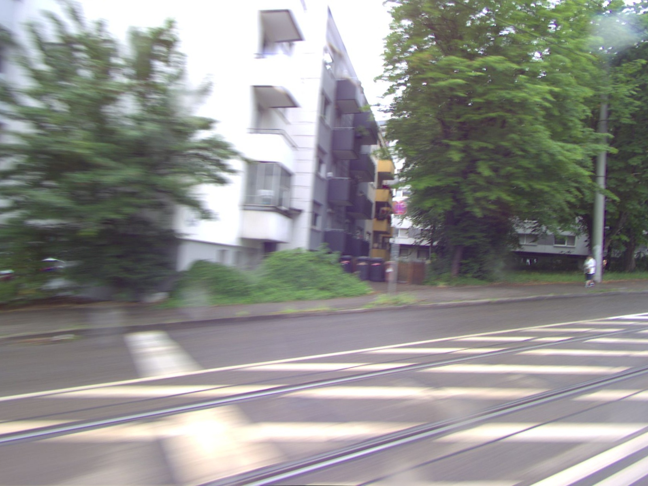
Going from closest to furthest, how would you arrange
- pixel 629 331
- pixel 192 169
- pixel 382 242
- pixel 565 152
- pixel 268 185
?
pixel 629 331, pixel 192 169, pixel 565 152, pixel 268 185, pixel 382 242

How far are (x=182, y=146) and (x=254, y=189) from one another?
7.33m

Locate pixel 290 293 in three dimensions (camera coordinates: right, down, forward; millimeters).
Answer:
(-1028, 1451, 12000)

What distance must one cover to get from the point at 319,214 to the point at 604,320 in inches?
578

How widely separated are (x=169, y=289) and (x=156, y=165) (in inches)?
130

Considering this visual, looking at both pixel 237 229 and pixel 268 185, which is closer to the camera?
pixel 237 229

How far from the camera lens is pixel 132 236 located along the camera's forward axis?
10.1m

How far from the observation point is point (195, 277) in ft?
37.2

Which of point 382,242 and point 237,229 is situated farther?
point 382,242

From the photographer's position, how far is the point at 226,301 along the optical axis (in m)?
10.8

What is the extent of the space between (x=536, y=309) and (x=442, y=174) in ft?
22.7

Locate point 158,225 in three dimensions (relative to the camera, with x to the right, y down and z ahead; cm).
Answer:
(-459, -46, 1088)

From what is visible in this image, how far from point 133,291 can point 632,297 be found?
16848 mm

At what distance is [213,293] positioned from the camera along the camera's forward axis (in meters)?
11.1

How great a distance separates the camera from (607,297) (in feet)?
48.9

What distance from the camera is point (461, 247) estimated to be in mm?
19701

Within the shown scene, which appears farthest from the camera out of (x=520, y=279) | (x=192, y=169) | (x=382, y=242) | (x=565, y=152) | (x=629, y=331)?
(x=382, y=242)

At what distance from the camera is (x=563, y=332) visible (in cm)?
780

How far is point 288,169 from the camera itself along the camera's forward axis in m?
16.1

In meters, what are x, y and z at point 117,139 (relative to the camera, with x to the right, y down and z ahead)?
(-5.26, -2.51, 10.00)

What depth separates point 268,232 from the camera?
14.4 metres

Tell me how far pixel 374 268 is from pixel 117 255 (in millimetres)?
10505

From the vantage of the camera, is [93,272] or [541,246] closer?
[93,272]
